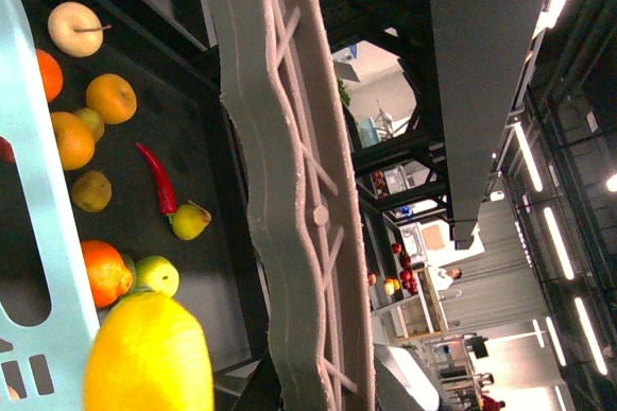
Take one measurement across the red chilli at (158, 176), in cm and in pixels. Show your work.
Real size ≈ 13.1 cm
Opposite edges: (148, 148), (171, 212)
Size in the image = sqrt((171 - 148)^2 + (212 - 148)^2) = 68 px
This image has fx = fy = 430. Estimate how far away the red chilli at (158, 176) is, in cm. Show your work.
Distance from the camera = focal length * real size / size in the image = 430 * 13.1 / 68 = 82.8 cm
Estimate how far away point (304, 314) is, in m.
0.07
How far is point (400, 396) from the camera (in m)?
0.07
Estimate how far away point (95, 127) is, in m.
0.65
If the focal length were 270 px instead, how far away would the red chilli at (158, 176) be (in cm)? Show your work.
Distance from the camera = focal length * real size / size in the image = 270 * 13.1 / 68 = 52.0 cm
